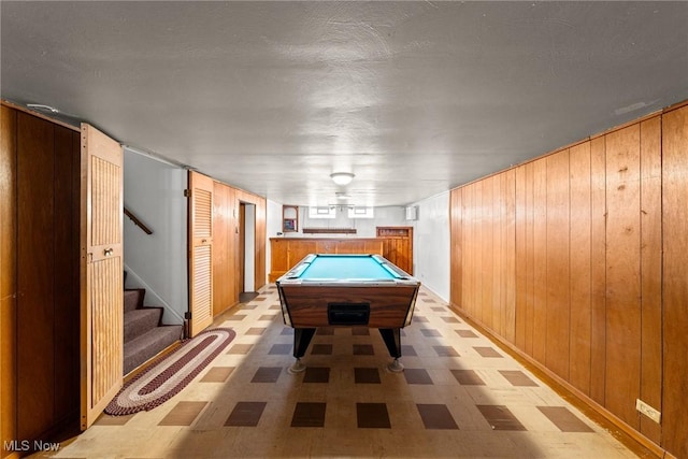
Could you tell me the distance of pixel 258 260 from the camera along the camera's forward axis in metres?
6.09

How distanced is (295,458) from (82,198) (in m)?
2.17

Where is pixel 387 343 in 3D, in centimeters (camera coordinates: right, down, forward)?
(44, 114, 274)

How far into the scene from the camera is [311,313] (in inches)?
95.3

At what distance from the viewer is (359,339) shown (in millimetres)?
3457

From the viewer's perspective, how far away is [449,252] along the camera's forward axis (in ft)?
16.4

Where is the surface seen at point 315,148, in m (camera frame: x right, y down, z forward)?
(-0.25, -0.71, 2.39)

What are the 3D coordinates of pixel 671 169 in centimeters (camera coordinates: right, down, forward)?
(195, -36, 162)

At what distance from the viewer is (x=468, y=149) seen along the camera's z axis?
2465 mm

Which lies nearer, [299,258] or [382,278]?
[382,278]

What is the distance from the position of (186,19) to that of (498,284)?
3837 mm

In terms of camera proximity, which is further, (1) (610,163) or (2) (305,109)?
(1) (610,163)

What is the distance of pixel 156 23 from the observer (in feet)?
3.02

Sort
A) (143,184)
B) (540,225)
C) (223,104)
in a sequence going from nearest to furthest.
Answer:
(223,104) → (540,225) → (143,184)

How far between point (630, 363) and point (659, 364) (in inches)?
6.9

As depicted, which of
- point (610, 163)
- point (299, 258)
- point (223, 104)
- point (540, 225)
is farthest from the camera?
point (299, 258)

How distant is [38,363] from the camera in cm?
176

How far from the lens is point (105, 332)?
204 centimetres

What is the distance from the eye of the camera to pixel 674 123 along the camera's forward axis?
5.23 feet

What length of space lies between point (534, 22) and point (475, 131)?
44.7 inches

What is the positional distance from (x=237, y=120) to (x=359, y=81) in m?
0.93

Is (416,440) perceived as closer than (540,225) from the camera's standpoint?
Yes

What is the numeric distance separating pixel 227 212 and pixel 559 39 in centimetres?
452
